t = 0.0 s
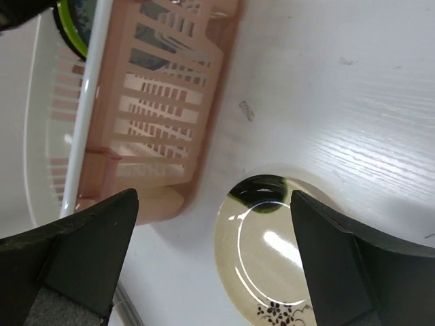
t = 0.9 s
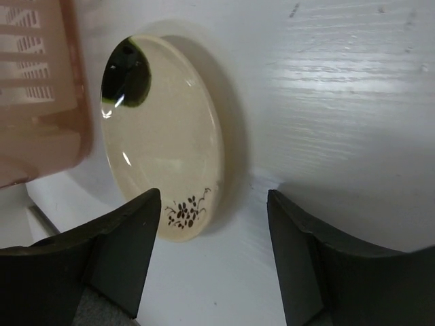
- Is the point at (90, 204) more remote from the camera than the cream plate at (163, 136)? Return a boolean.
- True
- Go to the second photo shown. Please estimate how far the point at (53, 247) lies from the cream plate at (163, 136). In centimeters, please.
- 14.2 cm.
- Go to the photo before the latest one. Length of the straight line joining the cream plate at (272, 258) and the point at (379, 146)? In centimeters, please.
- 14.3 cm.
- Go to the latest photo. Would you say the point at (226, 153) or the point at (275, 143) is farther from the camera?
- The point at (226, 153).
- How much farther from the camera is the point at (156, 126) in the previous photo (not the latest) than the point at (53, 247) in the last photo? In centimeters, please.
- 21.1 cm.
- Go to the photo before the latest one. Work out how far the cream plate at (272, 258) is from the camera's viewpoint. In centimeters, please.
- 26.5 cm.
